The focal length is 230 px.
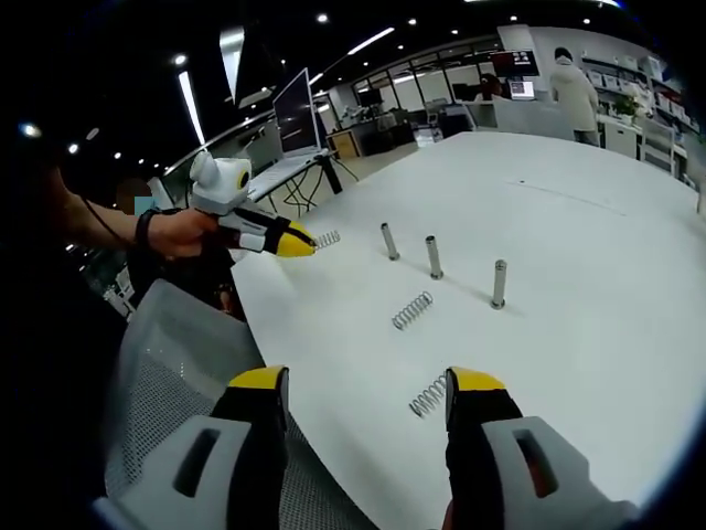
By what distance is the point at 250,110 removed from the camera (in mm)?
4494

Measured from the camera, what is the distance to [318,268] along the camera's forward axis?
15.76 inches

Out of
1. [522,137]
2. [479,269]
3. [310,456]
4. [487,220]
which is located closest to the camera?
[310,456]

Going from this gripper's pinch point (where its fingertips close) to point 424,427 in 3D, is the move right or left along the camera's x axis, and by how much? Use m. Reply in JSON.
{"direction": "right", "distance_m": 0.048}

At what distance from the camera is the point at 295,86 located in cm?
49.0

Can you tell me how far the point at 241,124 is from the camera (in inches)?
178.96

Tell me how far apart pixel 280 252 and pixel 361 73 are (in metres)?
6.657

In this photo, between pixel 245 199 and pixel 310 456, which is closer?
pixel 310 456

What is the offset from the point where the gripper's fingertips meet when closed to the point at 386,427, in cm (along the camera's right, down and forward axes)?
(1.7, 7.6, 4.4)

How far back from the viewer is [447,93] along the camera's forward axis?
14.242 feet

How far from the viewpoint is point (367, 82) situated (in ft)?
15.292

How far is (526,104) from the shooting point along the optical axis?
0.750 m

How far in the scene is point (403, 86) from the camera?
4.534 m

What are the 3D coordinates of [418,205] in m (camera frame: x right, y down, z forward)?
(0.116, -0.131, 0.460)

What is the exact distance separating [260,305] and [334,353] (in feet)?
0.635

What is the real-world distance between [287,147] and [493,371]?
0.840m

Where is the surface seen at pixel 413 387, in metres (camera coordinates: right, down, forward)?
(0.047, 0.108, 0.192)

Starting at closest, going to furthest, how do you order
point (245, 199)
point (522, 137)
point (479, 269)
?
point (479, 269) < point (245, 199) < point (522, 137)

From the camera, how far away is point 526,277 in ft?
0.762

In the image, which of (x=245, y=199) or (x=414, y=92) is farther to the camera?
(x=414, y=92)

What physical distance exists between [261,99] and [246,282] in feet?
20.535

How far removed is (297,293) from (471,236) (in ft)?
0.947

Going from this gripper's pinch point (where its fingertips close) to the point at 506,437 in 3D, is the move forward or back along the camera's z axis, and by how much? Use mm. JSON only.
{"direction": "back", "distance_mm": 80}

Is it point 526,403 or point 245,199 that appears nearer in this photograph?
point 526,403

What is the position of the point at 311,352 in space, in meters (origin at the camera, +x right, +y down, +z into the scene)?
(-0.060, 0.099, 0.264)

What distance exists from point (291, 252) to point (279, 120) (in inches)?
26.45

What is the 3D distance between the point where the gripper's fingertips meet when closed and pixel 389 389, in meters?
0.092
